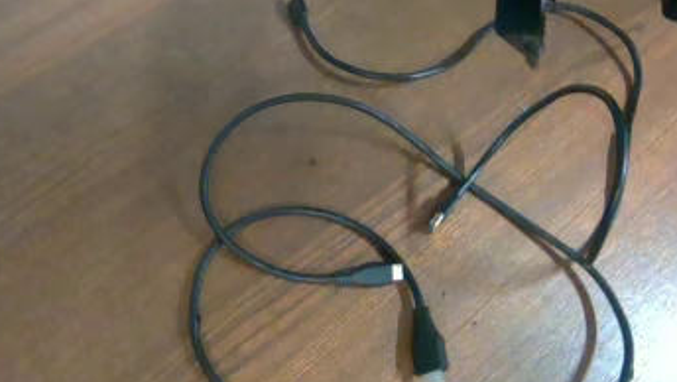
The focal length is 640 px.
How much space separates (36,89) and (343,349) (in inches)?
11.57

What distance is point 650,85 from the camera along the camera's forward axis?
552 millimetres

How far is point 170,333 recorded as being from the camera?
1.293ft

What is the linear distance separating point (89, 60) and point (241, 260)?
0.203 m

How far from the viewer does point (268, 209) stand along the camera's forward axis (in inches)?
17.45

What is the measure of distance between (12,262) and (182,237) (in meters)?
0.111

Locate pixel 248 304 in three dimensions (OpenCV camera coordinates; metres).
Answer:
(-0.059, 0.073, 0.411)

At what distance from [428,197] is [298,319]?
0.132m

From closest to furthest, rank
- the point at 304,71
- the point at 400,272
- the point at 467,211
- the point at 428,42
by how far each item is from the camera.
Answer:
1. the point at 400,272
2. the point at 467,211
3. the point at 304,71
4. the point at 428,42

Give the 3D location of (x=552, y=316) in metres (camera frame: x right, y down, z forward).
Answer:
(0.142, 0.084, 0.443)

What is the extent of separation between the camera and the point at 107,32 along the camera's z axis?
0.493 metres

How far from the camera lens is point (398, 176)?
474mm

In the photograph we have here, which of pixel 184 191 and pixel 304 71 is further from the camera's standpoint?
pixel 304 71

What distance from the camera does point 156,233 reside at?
423mm

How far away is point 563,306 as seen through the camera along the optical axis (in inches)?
17.63

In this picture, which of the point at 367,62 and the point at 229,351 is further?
the point at 367,62

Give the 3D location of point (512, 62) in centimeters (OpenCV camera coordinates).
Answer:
(14.1, -10.6, 54.2)

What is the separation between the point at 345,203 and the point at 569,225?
0.536ft

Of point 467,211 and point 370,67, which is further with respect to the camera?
point 370,67

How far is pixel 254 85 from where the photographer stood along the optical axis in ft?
1.612

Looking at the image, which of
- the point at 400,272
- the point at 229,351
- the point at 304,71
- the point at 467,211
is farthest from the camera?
the point at 304,71

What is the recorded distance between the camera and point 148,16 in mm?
506

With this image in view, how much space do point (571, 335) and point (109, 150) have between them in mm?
342
